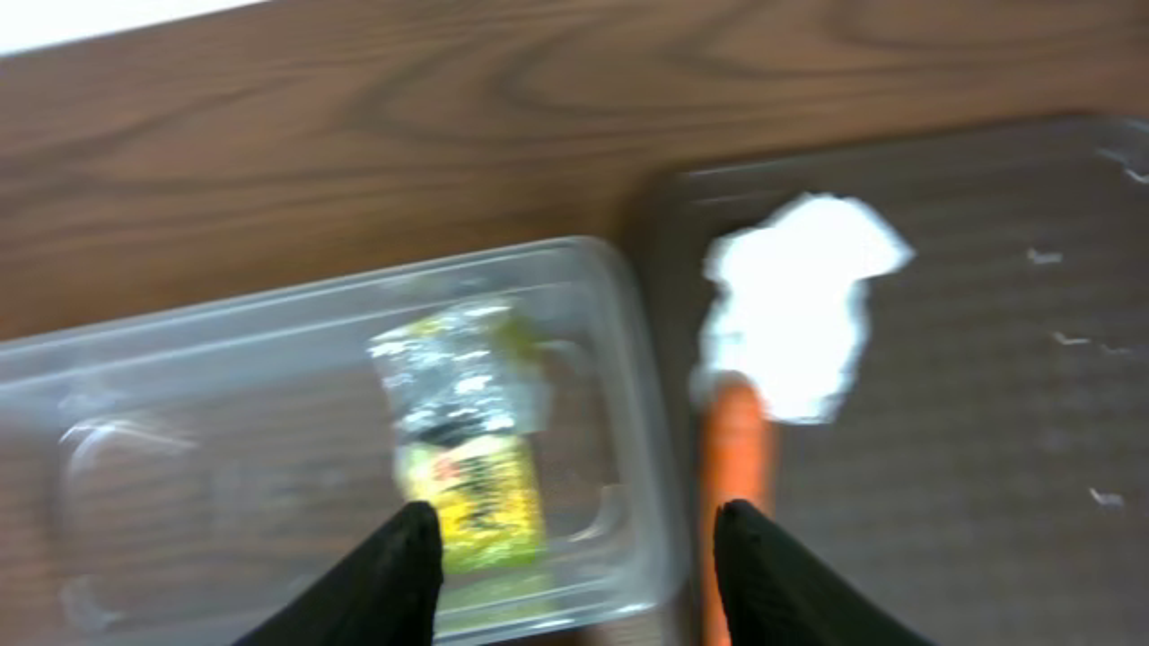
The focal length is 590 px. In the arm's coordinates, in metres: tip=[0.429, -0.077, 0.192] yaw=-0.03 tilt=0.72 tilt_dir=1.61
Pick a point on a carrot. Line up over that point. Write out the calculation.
Carrot: at (740, 438)
Going straight down, the gripper lands at: (599, 499)
Offset right in the image ≈ 0.064 m
Offset up in the image ≈ 0.028 m
Image right, in the arm's axes = (cos(yaw), sin(yaw)) = (cos(-0.03), sin(-0.03)) = (1.000, -0.030)
Image up, in the arm's axes = (-sin(yaw), cos(yaw)) = (0.030, 1.000)
Move = offset right × image right + offset up × image up = 0.064 × (1.000, -0.030) + 0.028 × (0.030, 1.000) = (0.065, 0.026) m
Goal = tip + move = (0.429, -0.077) + (0.065, 0.026) = (0.494, -0.051) m
Length of the move = √(0.065² + 0.026²) = 0.070 m
Lined up already (within 0.02 m)? 0.070 ≥ 0.02, so no
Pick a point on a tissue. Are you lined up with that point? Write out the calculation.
Tissue: at (792, 268)
Going straight down, the gripper lands at: (599, 499)
Offset right in the image ≈ 0.095 m
Offset up in the image ≈ 0.110 m
Image right, in the arm's axes = (cos(yaw), sin(yaw)) = (cos(-0.03), sin(-0.03)) = (1.000, -0.030)
Image up, in the arm's axes = (-sin(yaw), cos(yaw)) = (0.030, 1.000)
Move = offset right × image right + offset up × image up = 0.095 × (1.000, -0.030) + 0.110 × (0.030, 1.000) = (0.098, 0.107) m
Goal = tip + move = (0.429, -0.077) + (0.098, 0.107) = (0.527, 0.030) m
Length of the move = √(0.098² + 0.107²) = 0.145 m
Lined up (within 0.02 m)? 0.145 ≥ 0.02, so no
